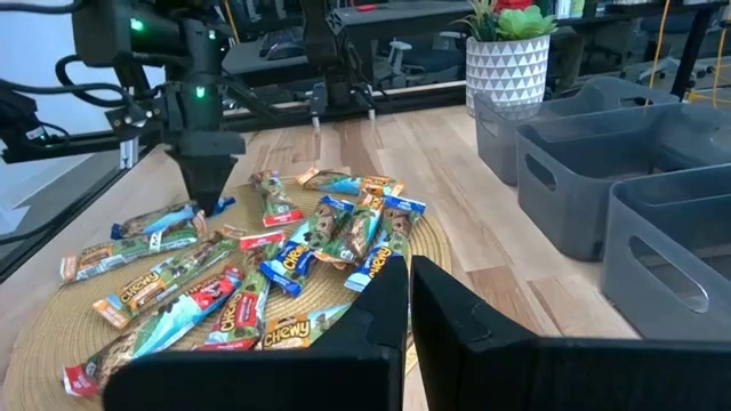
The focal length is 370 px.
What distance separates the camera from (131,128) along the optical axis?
1.175 feet

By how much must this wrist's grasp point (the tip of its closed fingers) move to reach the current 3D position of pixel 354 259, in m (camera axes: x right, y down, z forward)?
(-0.024, 0.025, 0.201)

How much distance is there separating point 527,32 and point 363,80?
0.30m

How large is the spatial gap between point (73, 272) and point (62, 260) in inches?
0.92

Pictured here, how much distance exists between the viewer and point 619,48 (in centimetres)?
351.1

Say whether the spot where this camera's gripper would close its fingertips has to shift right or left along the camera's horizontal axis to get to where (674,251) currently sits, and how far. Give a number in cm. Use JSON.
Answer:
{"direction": "right", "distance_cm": 15.2}

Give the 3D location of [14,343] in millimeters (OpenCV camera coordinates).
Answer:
(-283, 107, 292)

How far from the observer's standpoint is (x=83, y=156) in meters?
0.69

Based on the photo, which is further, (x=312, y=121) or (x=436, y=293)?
(x=312, y=121)

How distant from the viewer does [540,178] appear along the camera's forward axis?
362mm

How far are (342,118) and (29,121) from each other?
1.875 ft

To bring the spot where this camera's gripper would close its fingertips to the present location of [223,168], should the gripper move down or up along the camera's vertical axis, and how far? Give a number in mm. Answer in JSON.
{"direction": "up", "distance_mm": 60}

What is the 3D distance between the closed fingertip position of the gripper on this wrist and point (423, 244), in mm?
242

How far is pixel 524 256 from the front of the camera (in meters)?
0.32

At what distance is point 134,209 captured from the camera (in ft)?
1.56

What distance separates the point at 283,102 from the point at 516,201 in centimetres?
57.6

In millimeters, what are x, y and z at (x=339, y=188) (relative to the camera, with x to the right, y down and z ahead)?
(-38, -23, 445)

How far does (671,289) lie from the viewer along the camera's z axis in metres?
0.22

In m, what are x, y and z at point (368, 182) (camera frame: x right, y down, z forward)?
(-0.003, -0.030, 0.422)

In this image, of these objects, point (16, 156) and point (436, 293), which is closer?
point (436, 293)

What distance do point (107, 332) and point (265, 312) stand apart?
12.7cm

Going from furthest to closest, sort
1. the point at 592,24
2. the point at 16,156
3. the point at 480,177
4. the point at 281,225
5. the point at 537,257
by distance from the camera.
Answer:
1. the point at 592,24
2. the point at 16,156
3. the point at 480,177
4. the point at 281,225
5. the point at 537,257

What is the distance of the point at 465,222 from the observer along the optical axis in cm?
37.5

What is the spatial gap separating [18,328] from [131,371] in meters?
0.39

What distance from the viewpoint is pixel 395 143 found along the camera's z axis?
589mm

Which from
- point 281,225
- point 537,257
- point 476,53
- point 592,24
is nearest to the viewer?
point 537,257

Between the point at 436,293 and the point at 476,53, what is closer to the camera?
the point at 436,293
